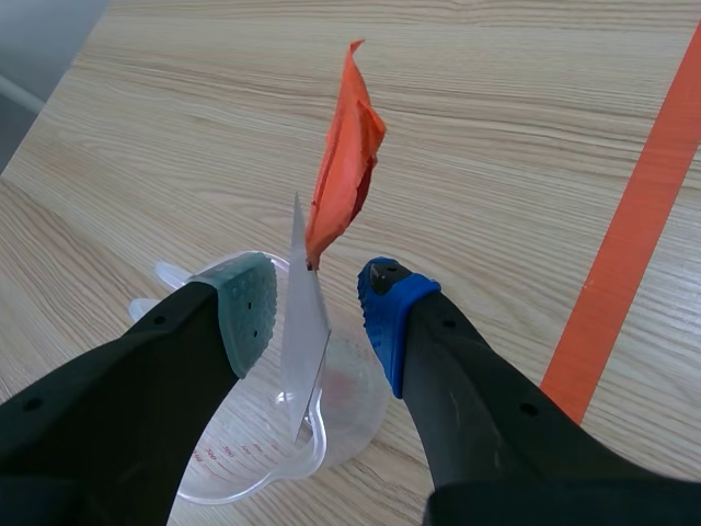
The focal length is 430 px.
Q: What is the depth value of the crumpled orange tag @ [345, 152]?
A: about 0.075m
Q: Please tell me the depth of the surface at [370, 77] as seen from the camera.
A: about 0.309m
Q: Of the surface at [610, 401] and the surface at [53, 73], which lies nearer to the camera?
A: the surface at [610, 401]
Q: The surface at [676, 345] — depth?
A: about 0.178m
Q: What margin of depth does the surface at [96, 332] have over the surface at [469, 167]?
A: about 0.101m
